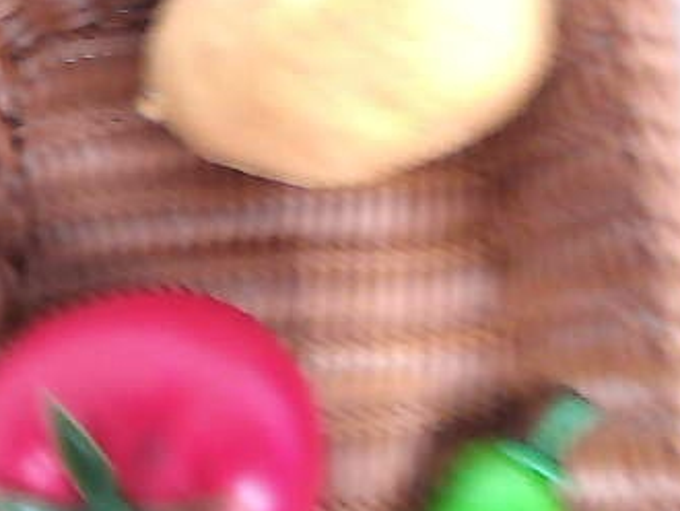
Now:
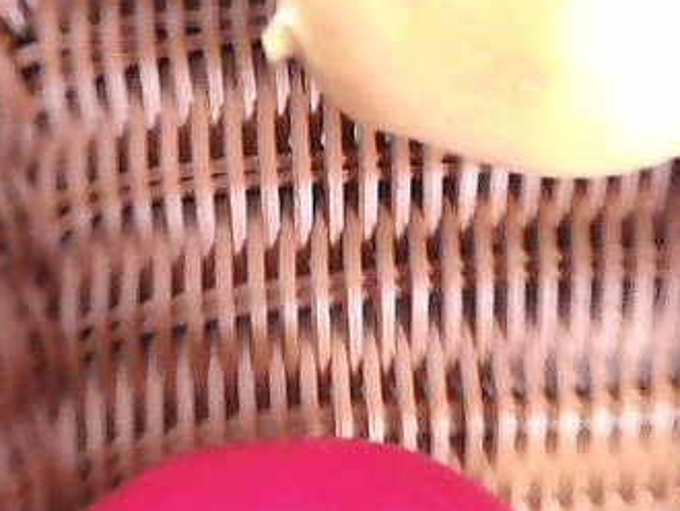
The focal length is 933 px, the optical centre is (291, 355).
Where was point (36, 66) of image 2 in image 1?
[22, 139]
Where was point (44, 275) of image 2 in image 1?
[19, 262]
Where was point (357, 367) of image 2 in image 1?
hidden
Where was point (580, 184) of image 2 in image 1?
[348, 211]
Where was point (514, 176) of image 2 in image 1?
[309, 206]
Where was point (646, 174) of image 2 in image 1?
[388, 206]
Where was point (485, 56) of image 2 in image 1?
[245, 107]
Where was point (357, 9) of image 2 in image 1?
[185, 86]
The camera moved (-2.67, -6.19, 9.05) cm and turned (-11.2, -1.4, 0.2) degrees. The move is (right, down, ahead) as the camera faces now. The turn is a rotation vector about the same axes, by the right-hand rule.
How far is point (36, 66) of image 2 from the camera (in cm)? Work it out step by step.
Match in image 1: (22, 139)
Lens distortion: small
Corrected for the turn = (22, 139) rotated by (11.2, 1.4, -0.2) degrees = (28, -62)
Parallax in y = -62 - 66 = -128 px
Pixels from centre = -62 - 355 = -417 px
Depth = (focal length · move down - pixels from centre · move ahead) / parallax = (933 · (-6.19) - (-417) · 9.05) / (-128) = (-5775.27 - (-3773.85)) / (-128) = -2001.42 / (-128) = 15.6 cm
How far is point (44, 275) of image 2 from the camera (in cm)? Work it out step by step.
Match in image 1: (19, 262)
Lens distortion: small
Corrected for the turn = (19, 262) rotated by (11.2, 1.4, -0.2) degrees = (33, 74)
Parallax in y = 74 - 275 = -201 px
Pixels from centre = 74 - 355 = -281 px
Depth = (focal length · move down - pixels from centre · move ahead) / parallax = (933 · (-6.19) - (-281) · 9.05) / (-201) = (-5775.27 - (-2543.05)) / (-201) = -3232.22 / (-201) = 16.1 cm
